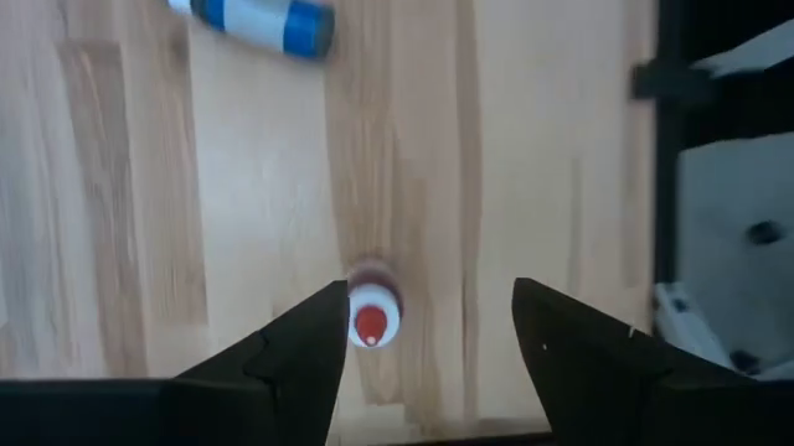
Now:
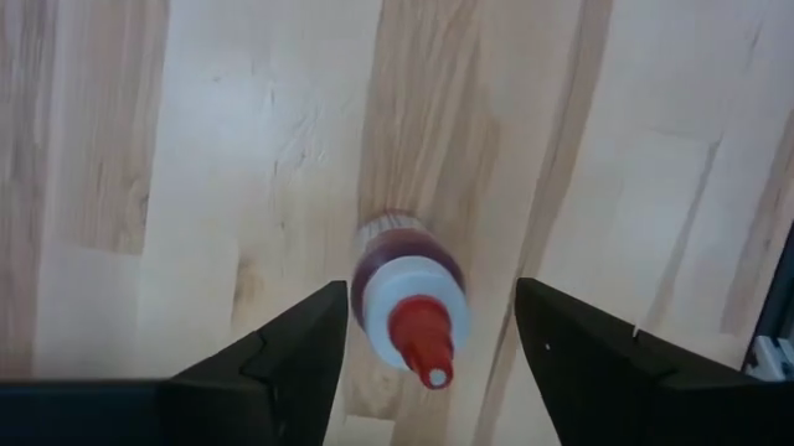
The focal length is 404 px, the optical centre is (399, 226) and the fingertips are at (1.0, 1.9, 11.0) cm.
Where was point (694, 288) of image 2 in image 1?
[596, 258]
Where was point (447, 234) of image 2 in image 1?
[407, 265]
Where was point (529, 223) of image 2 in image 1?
[461, 244]
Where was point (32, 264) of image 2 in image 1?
[141, 345]
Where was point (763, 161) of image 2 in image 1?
[615, 159]
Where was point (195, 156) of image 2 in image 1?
[230, 250]
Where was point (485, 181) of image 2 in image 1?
[423, 221]
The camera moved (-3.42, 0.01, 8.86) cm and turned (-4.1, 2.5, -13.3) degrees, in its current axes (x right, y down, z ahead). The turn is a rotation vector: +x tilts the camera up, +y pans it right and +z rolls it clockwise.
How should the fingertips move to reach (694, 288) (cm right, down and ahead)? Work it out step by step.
Same point in image 1: (596, 258)
Lens distortion: small
Without the rotation = (596, 258) rotated by (4.1, -2.5, 13.3) degrees = (565, 270)
Parallax in x = 565 - 694 = -129 px
Pixels from centre = 565 - 399 = 166 px
Depth = (focal length * move right - pixels from centre * move ahead) / parallax = (404 * (-3.42) - 166 * 8.86) / (-129) = (-1381.68 - 1470.76) / (-129) = -2852.44 / (-129) = 22.1 cm
Right of the camera ~ 16.4 cm
Down from the camera ~ 3.4 cm
Offset = (right, down, depth) - fingertips = (16.4, 3.4, 22.1) - (1.0, 1.9, 11.0) = (15.4, 1.5, 11.1) cm
If I closed now, would that point be between the fingertips? no
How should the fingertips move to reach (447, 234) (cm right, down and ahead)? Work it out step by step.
Same point in image 1: (407, 265)
Lens distortion: small
Without the rotation = (407, 265) rotated by (4.1, -2.5, 13.3) degrees = (384, 235)
Parallax in x = 384 - 447 = -63 px
Pixels from centre = 384 - 399 = -15 px
Depth = (focal length * move right - pixels from centre * move ahead) / parallax = (404 * (-3.42) - (-15) * 8.86) / (-63) = (-1381.68 - (-132.9)) / (-63) = -1248.78 / (-63) = 19.8 cm
Right of the camera = (x - centre x) * depth / focal length = (447 - 399) * 19.8 / 404 = 2.4 cm
Down from the camera = (y - centre y) * depth / focal length = (234 - 226) * 19.8 / 404 = 0.4 cm
Offset = (right, down, depth) - fingertips = (2.4, 0.4, 19.8) - (1.0, 1.9, 11.0) = (1.4, -1.5, 8.8) cm
If I closed now, would that point be between the fingertips? no
